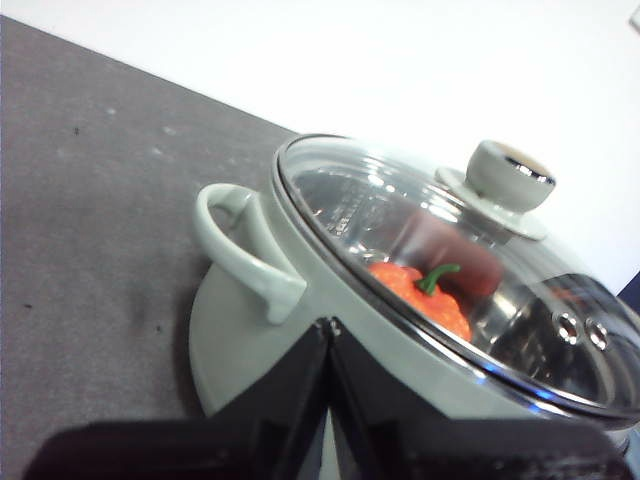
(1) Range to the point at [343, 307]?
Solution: 18.0 centimetres
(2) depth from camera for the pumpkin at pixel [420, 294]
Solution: 27.5 centimetres
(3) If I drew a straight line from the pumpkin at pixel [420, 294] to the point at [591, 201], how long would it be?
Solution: 110.3 centimetres
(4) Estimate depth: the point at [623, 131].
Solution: 104.6 centimetres
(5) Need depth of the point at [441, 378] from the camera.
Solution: 17.0 centimetres
